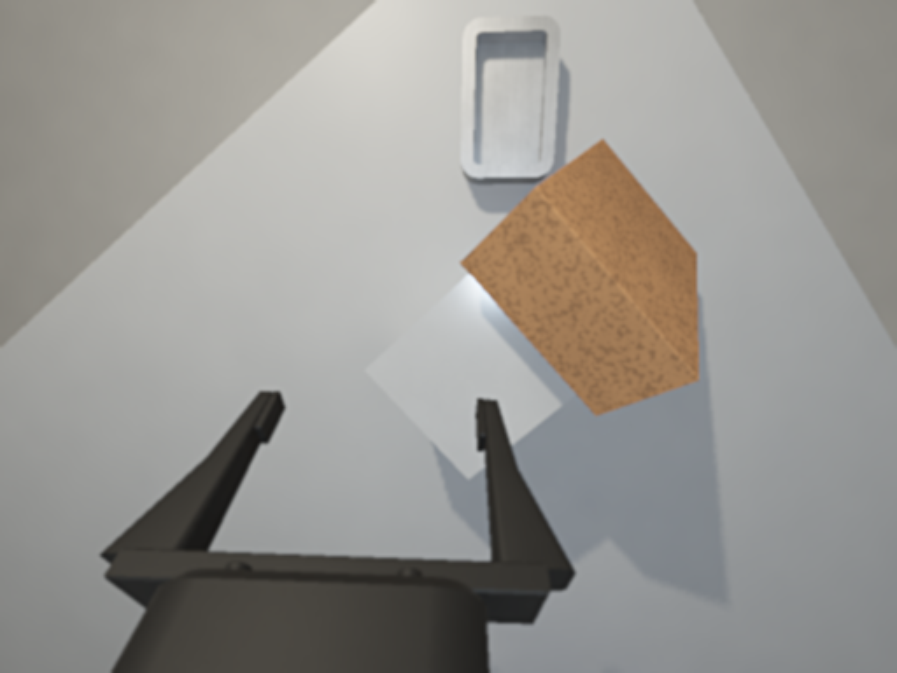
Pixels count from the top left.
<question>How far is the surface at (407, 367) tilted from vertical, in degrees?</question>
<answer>90 deg</answer>
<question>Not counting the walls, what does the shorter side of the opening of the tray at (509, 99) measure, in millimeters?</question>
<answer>47 mm</answer>
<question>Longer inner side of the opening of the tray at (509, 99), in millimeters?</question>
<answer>83 mm</answer>
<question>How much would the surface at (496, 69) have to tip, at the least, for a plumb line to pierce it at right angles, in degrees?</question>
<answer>0 deg</answer>
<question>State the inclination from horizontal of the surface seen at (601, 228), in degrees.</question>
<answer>56 deg</answer>
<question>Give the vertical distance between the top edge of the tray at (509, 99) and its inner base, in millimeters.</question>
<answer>13 mm</answer>
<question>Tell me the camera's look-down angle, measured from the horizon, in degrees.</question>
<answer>79 deg</answer>
